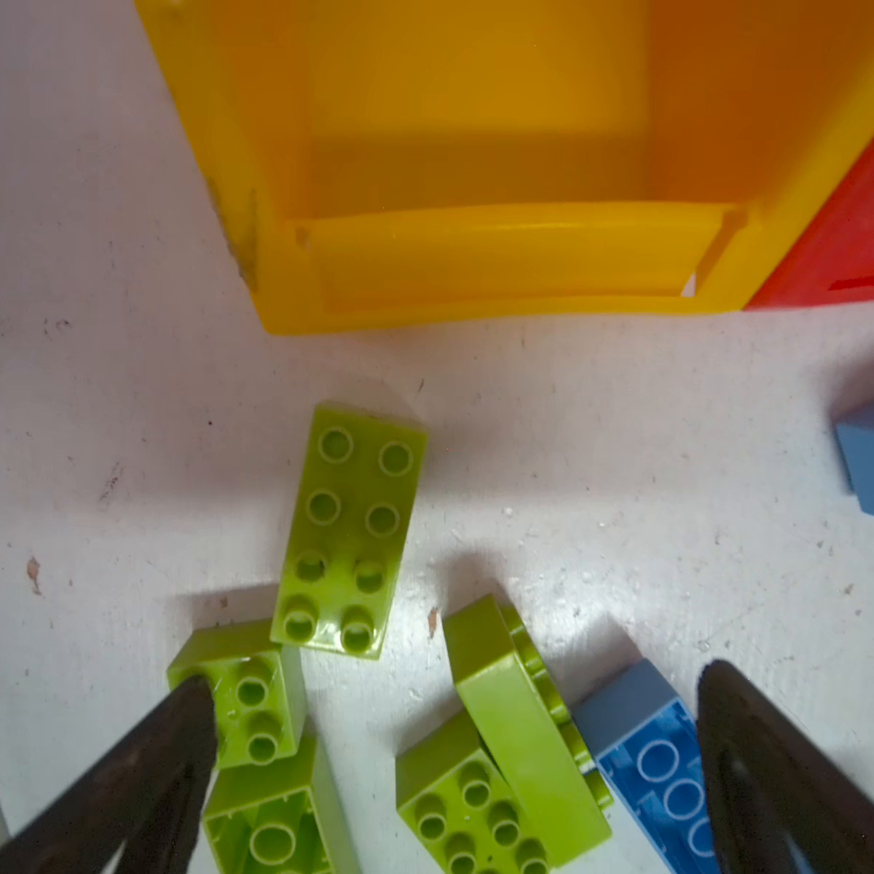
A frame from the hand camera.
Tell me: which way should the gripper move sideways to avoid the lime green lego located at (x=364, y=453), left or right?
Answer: right
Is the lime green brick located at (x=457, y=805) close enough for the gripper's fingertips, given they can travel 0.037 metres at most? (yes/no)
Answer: no
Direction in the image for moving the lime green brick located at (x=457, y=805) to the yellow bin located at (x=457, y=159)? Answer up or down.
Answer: up
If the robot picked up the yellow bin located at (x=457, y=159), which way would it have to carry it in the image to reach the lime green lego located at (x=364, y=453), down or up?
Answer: down
